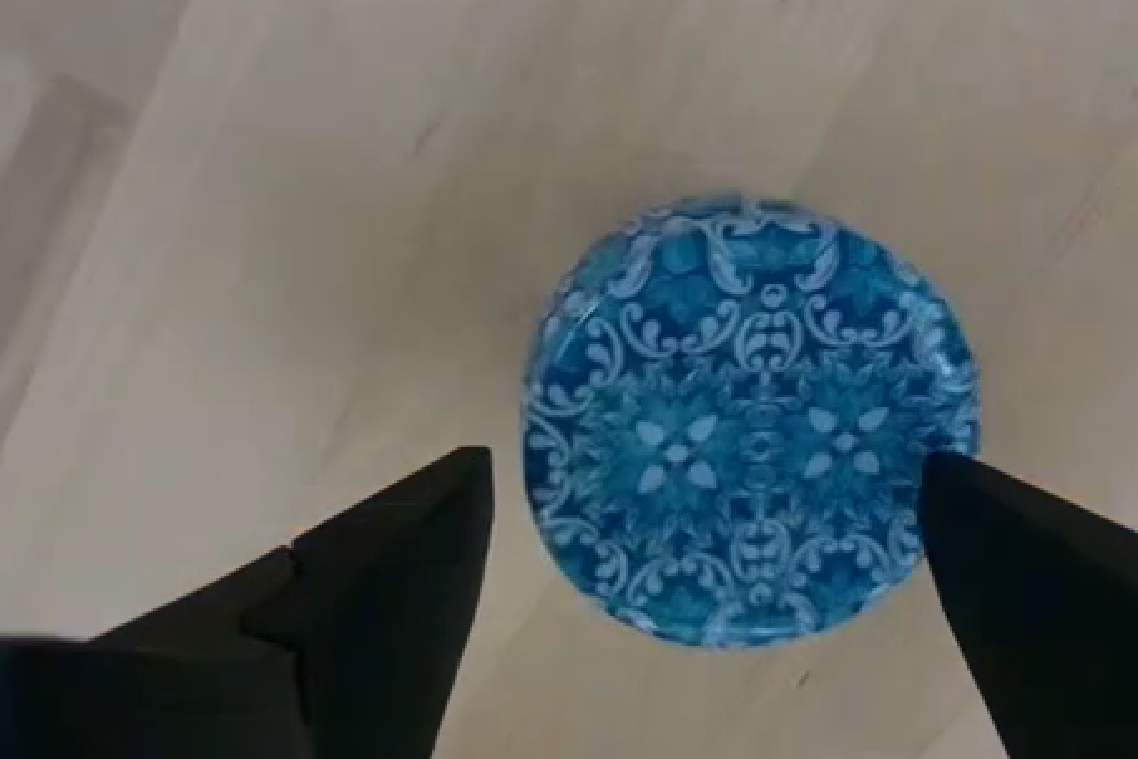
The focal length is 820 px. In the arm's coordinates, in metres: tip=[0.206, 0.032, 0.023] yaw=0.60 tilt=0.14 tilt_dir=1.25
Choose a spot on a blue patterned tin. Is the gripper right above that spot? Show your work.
Blue patterned tin: at (749, 420)
Where the gripper would land: (703, 484)
Offset right in the picture ≈ 0.005 m
Offset up in the picture ≈ 0.010 m
Picture right, in the arm's axes = (cos(yaw), sin(yaw)) = (cos(0.60), sin(0.60)) = (0.825, 0.565)
Picture up, in the arm's axes = (-sin(yaw), cos(yaw)) = (-0.565, 0.825)
Move = offset right × picture right + offset up × picture up = 0.005 × (0.825, 0.565) + 0.010 × (-0.565, 0.825) = (-0.002, 0.011) m
New position = tip + move = (0.206, 0.032) + (-0.002, 0.011) = (0.204, 0.043) m
Length of the move = √((-0.002)² + 0.011²) = 0.011 m
Lined up (within 0.02 m)? 0.011 < 0.02, so yes
